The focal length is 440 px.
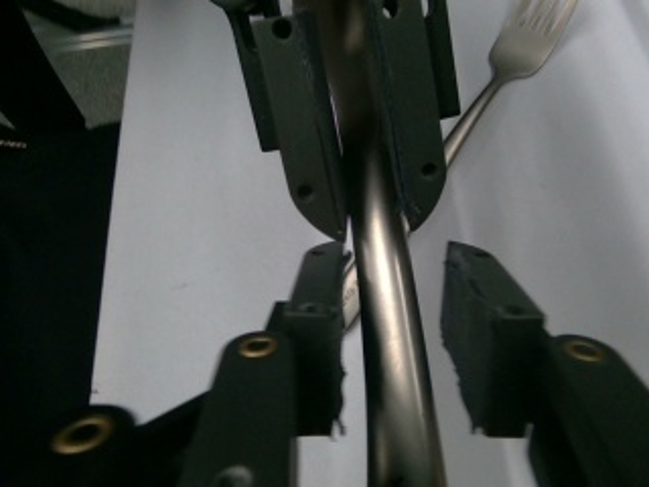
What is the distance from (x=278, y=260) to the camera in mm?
166

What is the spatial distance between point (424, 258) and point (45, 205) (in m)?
0.218

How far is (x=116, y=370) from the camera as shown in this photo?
0.521 feet

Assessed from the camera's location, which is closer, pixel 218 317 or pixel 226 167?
pixel 218 317

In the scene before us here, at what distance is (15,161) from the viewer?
274 mm

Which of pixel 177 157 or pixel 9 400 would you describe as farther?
pixel 9 400

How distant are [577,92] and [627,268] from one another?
0.077 m

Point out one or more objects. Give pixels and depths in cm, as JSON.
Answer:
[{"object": "fork", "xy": [518, 51], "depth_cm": 18.4}]

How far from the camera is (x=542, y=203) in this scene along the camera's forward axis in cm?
15.9

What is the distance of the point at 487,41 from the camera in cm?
19.1

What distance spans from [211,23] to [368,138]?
0.555ft

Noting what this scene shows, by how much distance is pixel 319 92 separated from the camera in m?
0.079

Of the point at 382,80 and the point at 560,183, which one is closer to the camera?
the point at 382,80

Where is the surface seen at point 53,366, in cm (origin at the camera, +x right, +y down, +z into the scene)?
(-13.3, 6.1, 22.5)

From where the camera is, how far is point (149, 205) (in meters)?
0.184

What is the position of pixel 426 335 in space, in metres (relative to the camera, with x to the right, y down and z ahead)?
(0.034, 0.031, 0.145)

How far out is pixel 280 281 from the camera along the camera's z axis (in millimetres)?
162

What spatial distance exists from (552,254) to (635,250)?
29mm
